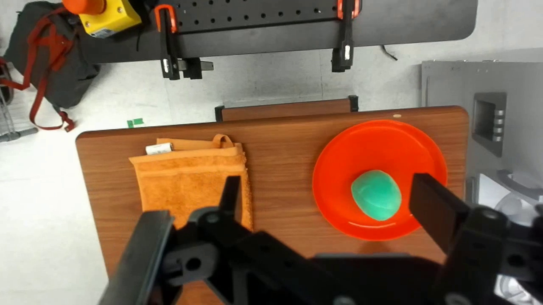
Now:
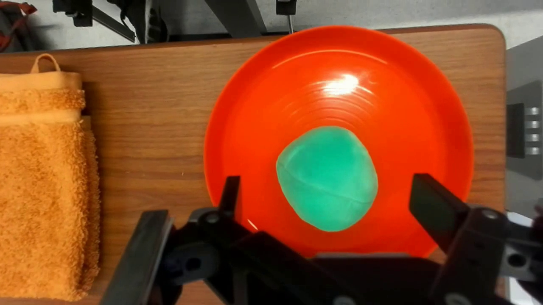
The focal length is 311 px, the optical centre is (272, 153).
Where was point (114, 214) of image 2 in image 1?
[258, 209]
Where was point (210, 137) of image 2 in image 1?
[314, 174]
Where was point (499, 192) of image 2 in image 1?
[459, 193]
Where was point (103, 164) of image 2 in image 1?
[251, 185]
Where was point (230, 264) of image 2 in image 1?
on the gripper
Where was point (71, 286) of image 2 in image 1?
hidden
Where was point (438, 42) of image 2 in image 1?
[433, 120]
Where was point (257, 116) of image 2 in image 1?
[336, 160]
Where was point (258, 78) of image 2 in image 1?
[337, 141]
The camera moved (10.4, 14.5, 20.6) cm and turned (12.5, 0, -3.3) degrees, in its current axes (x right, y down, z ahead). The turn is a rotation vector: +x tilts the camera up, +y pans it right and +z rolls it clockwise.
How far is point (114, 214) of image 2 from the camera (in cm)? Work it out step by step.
Match in image 1: (258, 209)
Lens distortion: small
Without the rotation = (258, 209) rotated by (-12.5, 0, 3.3) degrees = (252, 282)
Disparity in x = 252 - 114 = 138 px
Pixels from centre = 252 - 272 = -20 px
Depth = (focal length × move right - pixels from centre × move ahead) / disparity = (311 × 10.4 - (-20) × 20.6) / 138 = (3234.4 - (-412)) / 138 = 3646.4 / 138 = 26.4 cm
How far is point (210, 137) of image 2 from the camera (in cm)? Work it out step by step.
Match in image 1: (314, 174)
Lens distortion: small
Without the rotation = (314, 174) rotated by (-12.5, 0, 3.3) degrees = (312, 247)
Disparity in y = 247 - 137 = 110 px
Pixels from centre = 247 - 153 = 94 px
Depth = (focal length × move down - pixels from centre × move ahead) / disparity = (311 × 14.5 - 94 × 20.6) / 110 = (4509.5 - 1936.4) / 110 = 2573.1 / 110 = 23.4 cm
